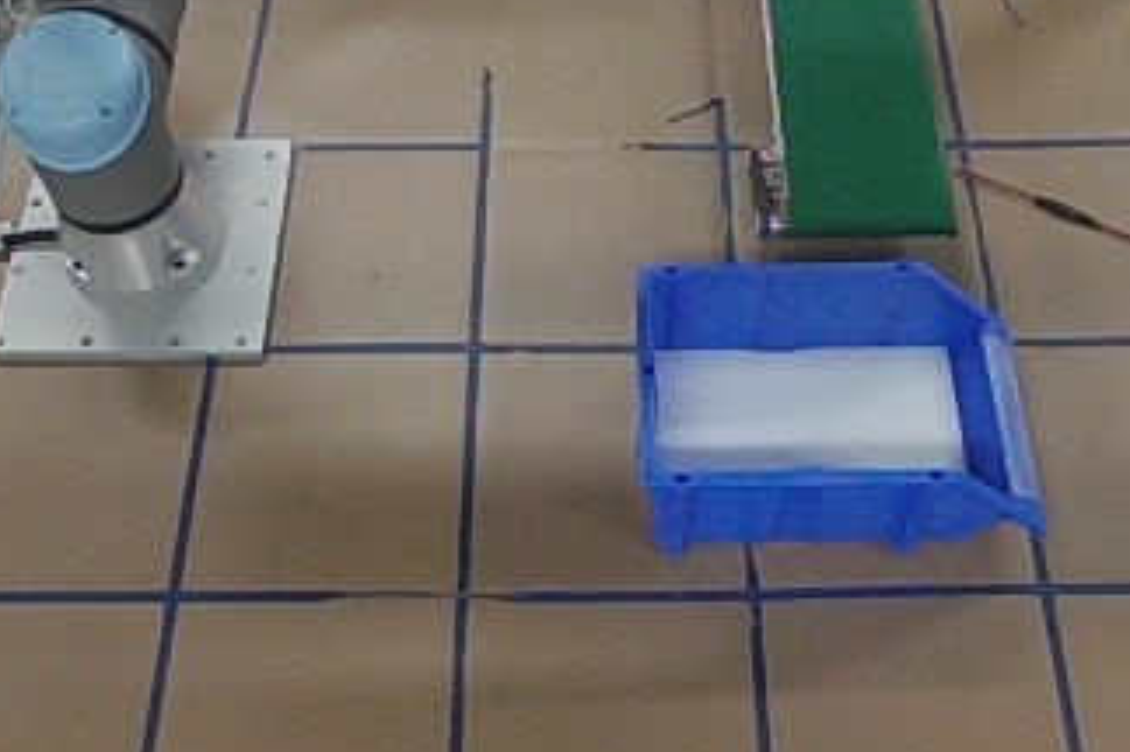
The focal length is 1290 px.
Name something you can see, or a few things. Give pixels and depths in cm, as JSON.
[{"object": "red black conveyor wire", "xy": [1065, 211], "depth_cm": 125.2}, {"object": "green conveyor belt", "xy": [844, 26], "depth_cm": 128.8}, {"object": "white foam pad", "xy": [827, 403], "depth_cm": 111.3}]
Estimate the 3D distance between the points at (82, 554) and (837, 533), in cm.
63.3
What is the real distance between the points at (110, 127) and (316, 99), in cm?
33.1
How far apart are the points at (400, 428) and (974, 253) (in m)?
0.564
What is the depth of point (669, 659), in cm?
103.6
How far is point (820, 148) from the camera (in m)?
1.200
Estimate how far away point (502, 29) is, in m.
1.381
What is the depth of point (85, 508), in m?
1.103
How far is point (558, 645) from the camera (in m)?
1.042
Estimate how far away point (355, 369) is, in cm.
117.9
